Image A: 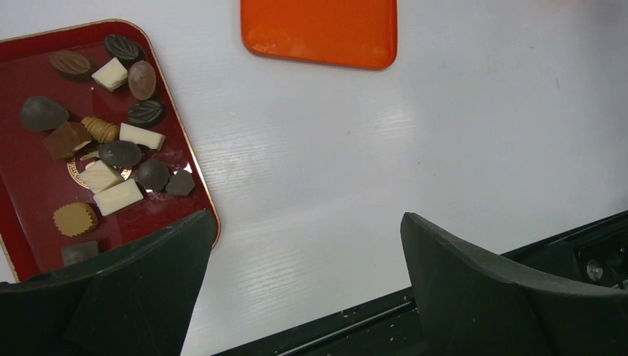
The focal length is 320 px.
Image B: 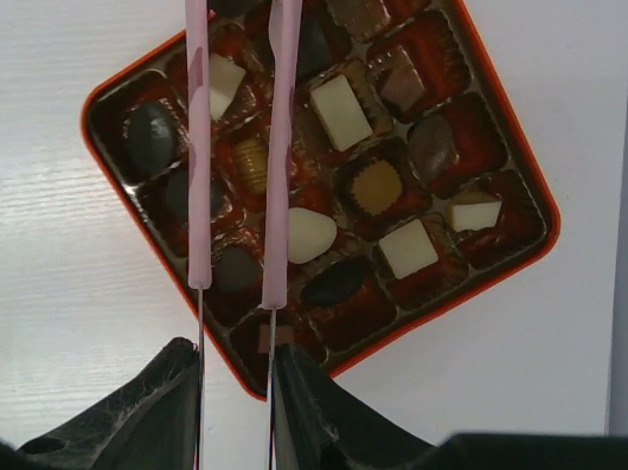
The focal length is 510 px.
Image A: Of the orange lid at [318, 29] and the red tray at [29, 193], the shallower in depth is the red tray.
